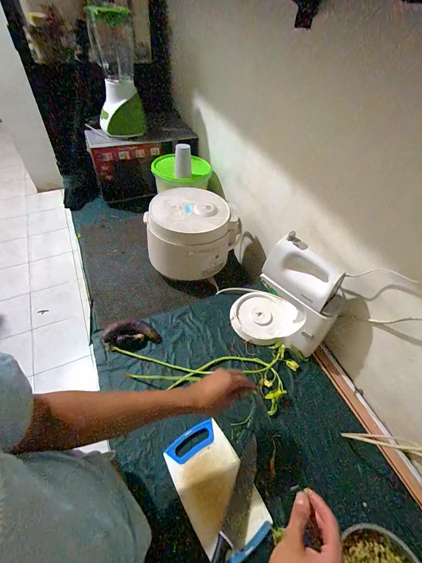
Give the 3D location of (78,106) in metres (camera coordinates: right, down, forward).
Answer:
(-0.519, -0.685, 1.026)

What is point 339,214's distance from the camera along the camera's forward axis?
668mm

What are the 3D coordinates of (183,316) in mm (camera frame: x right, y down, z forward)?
(-86, 112, 822)

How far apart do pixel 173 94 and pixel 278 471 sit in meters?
1.204

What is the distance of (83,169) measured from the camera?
1319mm

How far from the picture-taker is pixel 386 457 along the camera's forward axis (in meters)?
0.604

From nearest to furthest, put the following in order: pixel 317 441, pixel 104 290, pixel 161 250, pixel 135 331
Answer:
1. pixel 317 441
2. pixel 135 331
3. pixel 161 250
4. pixel 104 290

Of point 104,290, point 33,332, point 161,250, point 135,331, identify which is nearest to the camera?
point 135,331

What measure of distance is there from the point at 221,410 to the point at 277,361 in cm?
20.5

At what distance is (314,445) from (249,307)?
395 mm

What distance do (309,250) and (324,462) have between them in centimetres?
48.7

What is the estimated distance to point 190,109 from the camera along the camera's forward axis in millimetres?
1074

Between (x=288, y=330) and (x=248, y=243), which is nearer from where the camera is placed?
(x=288, y=330)

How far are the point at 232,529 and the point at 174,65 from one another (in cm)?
118.9

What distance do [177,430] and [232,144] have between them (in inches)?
40.44

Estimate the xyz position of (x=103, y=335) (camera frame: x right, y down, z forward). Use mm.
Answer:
(-313, 158, 761)

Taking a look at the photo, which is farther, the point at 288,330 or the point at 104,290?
the point at 104,290

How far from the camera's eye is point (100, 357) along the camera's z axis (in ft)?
2.410

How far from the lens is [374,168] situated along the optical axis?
0.587 meters

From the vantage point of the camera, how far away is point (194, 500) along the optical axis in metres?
0.546

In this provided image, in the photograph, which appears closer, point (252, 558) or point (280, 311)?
point (252, 558)

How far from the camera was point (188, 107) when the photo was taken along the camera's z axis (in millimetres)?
1054

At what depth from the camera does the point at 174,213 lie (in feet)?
3.039
